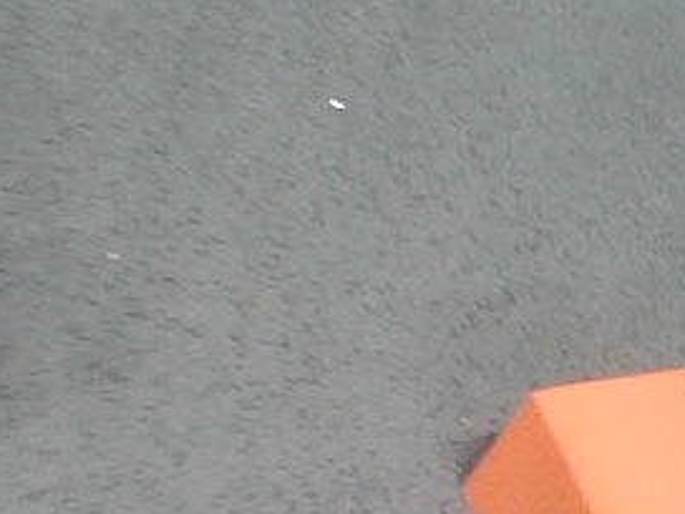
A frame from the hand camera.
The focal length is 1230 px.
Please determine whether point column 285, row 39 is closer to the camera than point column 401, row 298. No
